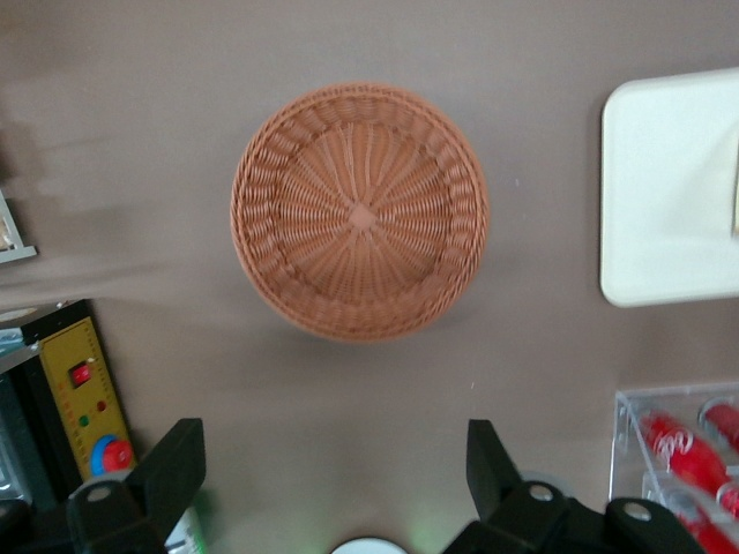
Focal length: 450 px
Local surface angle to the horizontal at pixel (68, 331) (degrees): 89
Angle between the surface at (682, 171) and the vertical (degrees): 90
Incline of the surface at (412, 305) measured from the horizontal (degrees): 53
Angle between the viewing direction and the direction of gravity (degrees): 14
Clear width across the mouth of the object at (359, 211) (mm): 273
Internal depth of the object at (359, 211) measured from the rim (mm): 46
